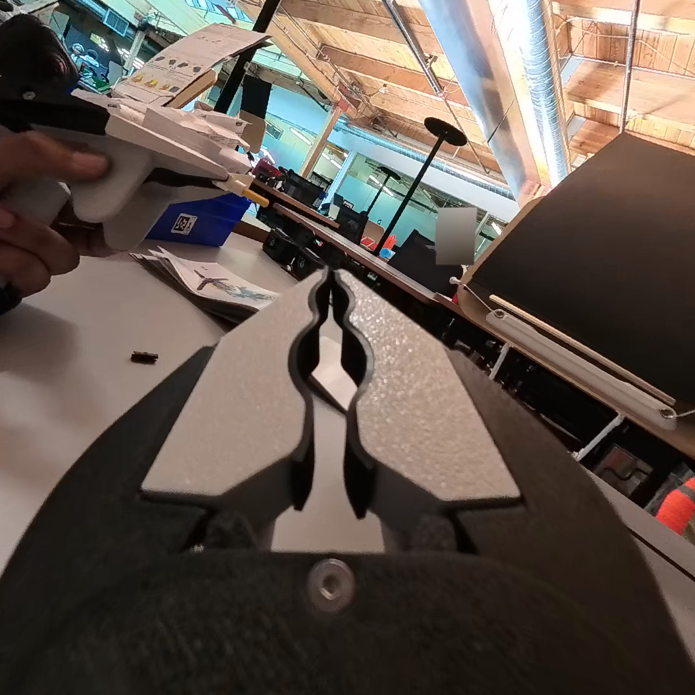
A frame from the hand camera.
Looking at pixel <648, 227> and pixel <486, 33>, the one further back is pixel <486, 33>.
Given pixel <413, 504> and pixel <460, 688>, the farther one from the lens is pixel <413, 504>.
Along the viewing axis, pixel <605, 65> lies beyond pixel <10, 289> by 362.0 centimeters.
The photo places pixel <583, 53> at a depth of 385.2 centimeters.
